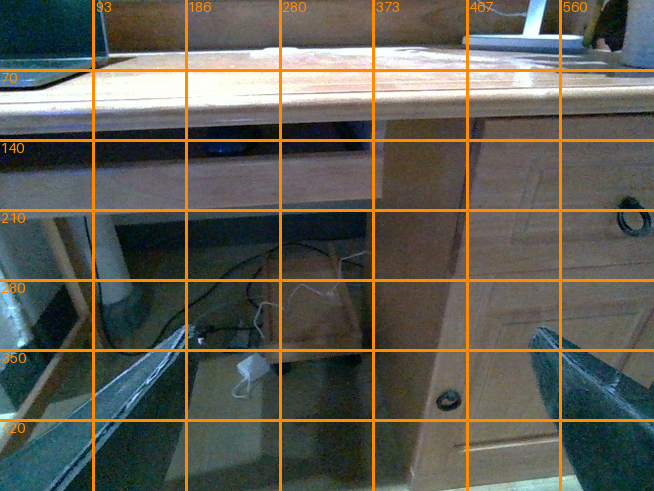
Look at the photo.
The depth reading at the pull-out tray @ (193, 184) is 40.4 centimeters.
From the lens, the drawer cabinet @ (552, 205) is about 47.6 centimeters away.
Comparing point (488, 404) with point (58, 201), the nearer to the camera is point (58, 201).
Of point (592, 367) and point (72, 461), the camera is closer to point (72, 461).
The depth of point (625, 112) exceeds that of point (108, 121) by 6.3 centimeters.
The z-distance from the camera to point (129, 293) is 107.3 centimeters.
